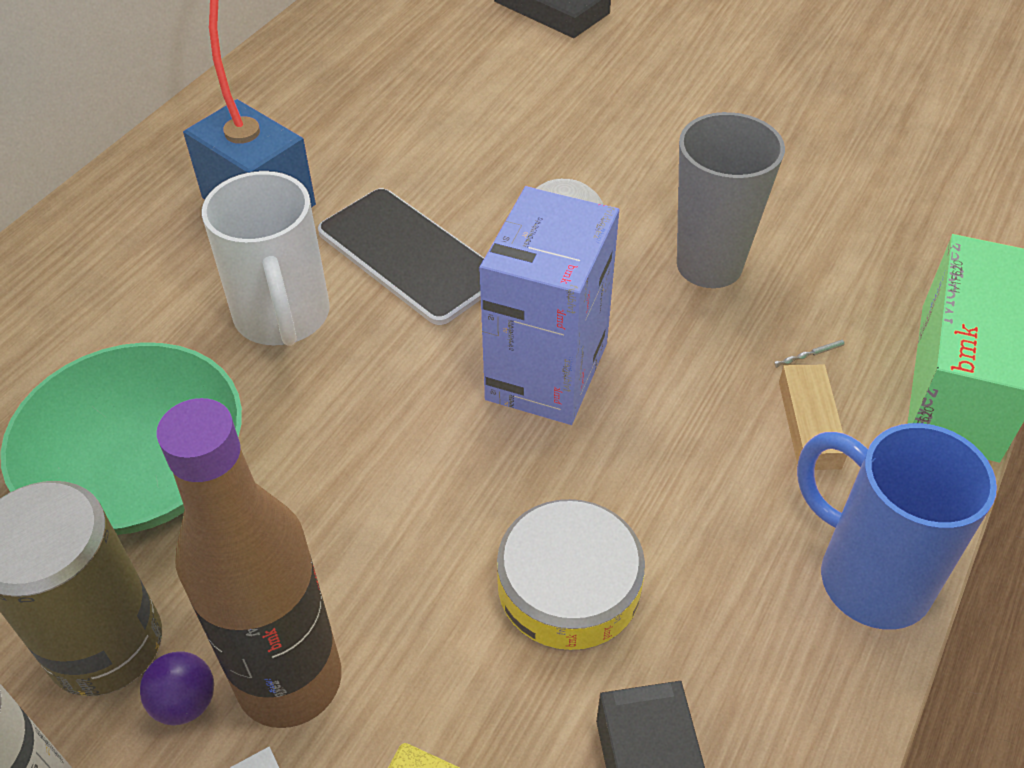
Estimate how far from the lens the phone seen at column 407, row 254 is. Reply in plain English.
That's 82.3 centimetres.
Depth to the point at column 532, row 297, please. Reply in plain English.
Estimated at 64.8 centimetres.
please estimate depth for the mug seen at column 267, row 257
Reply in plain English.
It's roughly 71.0 centimetres from the lens.
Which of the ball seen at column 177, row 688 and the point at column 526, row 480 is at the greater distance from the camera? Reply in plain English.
The point at column 526, row 480 is more distant.
